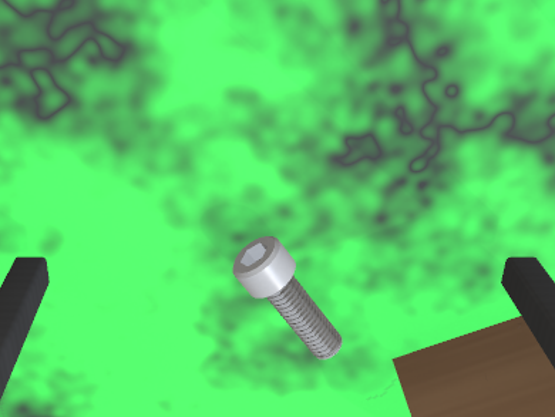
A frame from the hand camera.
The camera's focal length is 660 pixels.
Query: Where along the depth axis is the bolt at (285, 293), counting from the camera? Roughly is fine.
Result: 145 mm
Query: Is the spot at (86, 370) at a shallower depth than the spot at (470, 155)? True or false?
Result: false
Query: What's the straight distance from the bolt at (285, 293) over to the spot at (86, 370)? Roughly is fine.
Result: 58 mm
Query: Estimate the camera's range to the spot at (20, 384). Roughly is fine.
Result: 165 mm
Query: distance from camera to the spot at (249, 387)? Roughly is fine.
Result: 171 mm
